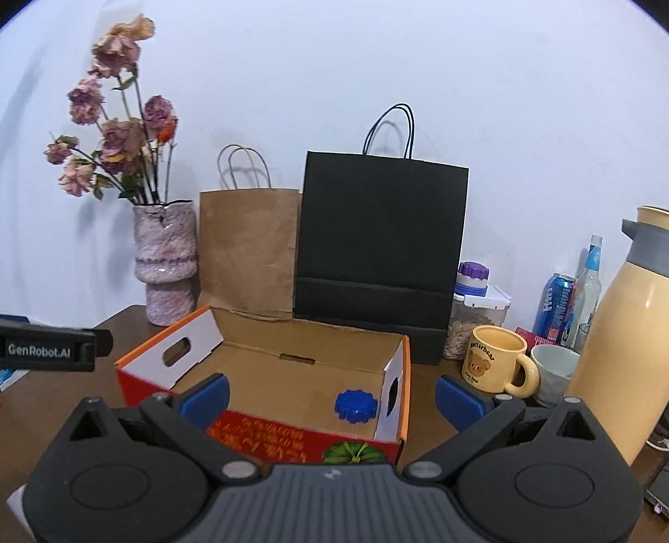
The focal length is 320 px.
Operator: Compared with the surface at x=516, y=353, is the surface at x=578, y=166 closer to the camera?
Options: No | Yes
Robot: No
Operator: is the surface at x=507, y=108 behind the surface at x=147, y=140 depth-wise
Options: No | Yes
Robot: Yes
Operator: How far from the camera would you say the surface at x=476, y=323 is?
Options: 20 inches | 13 inches | 43 inches | 29 inches
Robot: 20 inches
